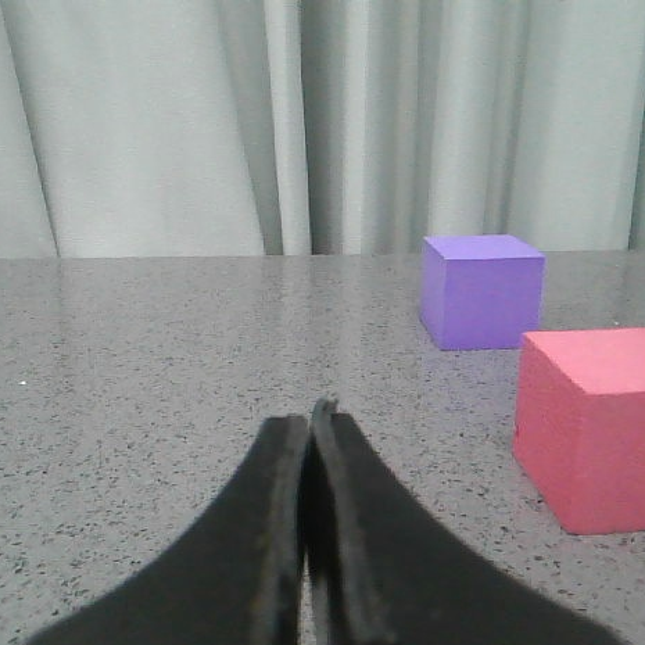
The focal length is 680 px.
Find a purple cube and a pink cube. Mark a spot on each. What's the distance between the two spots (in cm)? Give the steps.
Purple cube: pixel (482, 287), depth ≈ 41.5 cm
Pink cube: pixel (623, 429), depth ≈ 24.2 cm
Difference across the image ≈ 5.4 cm
Depth difference = 41.5 - 24.2 = 17.3 cm
Total distance = sqrt(difference across the image^2 + depth difference^2) = sqrt(5.4^2 + 17.3^2) = 18.1 cm
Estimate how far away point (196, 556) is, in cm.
7.3
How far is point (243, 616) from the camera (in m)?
0.062
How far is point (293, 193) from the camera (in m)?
0.644
